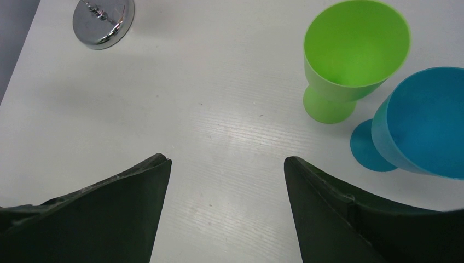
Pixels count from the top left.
If y grows downward from the top of the photo, does the blue cup @ column 410, row 139 have a bigger y than the green cup @ column 358, row 34? Answer: yes
Dragging the blue cup @ column 410, row 139 to the right in the image: toward the centre or away from the centre? Answer: away from the centre
If I slice the image with a vertical cut through the gripper, which piece, right or left, would not contain the blue cup @ column 410, row 139? Answer: left
